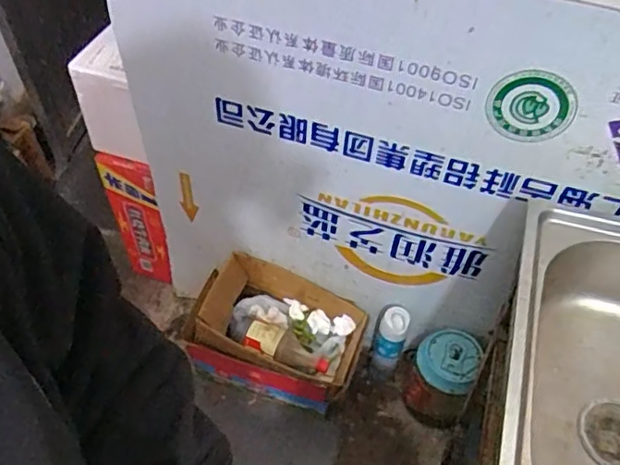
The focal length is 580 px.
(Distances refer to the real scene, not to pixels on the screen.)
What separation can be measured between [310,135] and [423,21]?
305mm

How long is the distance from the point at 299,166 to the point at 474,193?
325mm

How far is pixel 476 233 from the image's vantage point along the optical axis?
42.42 inches

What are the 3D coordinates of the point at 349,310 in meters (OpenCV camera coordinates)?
(0.094, 0.184, 1.364)

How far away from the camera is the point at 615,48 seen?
744 mm

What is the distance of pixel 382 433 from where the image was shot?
1.408 m

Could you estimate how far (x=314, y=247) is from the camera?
1266 millimetres

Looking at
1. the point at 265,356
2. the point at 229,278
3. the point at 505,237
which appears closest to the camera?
the point at 505,237

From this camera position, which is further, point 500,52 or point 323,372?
point 323,372

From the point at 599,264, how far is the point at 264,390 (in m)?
0.801

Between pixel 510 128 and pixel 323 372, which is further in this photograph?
pixel 323 372

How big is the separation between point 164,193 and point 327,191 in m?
0.418

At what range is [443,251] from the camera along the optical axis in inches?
45.22

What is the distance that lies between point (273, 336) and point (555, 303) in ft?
2.080

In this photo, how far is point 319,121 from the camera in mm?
1002

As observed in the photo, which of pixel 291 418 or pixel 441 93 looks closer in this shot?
pixel 441 93

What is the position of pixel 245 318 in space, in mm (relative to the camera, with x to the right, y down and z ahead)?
(-151, 200, 1334)

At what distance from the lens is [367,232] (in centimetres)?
117.6

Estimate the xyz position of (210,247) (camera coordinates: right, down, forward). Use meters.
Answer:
(-0.245, 0.037, 1.409)

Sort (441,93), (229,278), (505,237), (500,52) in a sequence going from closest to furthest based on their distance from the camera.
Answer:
(500,52)
(441,93)
(505,237)
(229,278)

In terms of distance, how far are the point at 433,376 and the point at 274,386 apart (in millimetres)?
359

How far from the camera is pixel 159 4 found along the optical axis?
3.026ft

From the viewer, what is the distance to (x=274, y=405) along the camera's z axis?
58.35 inches
